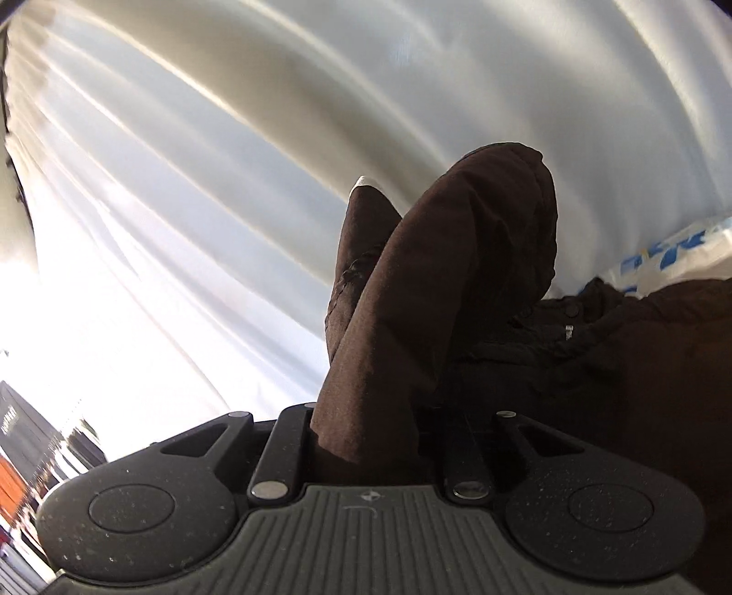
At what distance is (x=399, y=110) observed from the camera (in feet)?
1.369

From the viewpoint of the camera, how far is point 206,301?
0.887 metres

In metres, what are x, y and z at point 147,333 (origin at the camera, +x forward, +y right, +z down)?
(0.947, -0.746, 0.056)

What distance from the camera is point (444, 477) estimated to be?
0.061m

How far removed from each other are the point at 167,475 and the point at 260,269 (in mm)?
721

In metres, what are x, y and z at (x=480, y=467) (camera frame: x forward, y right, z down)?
(0.063, 0.022, 0.031)

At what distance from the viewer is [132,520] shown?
0.131 ft

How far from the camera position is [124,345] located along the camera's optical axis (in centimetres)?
88.9

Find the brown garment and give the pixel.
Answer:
[439,293]

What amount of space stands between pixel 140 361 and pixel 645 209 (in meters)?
1.303

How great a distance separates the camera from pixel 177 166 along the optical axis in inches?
23.40

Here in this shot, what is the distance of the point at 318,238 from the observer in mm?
619

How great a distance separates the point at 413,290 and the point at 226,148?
0.609m

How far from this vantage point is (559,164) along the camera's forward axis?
0.391 m

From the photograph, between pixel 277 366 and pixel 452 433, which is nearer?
pixel 452 433

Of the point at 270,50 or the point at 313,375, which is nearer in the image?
the point at 270,50

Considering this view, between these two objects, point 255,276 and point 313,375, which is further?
point 313,375

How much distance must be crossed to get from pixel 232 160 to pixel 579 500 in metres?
0.669
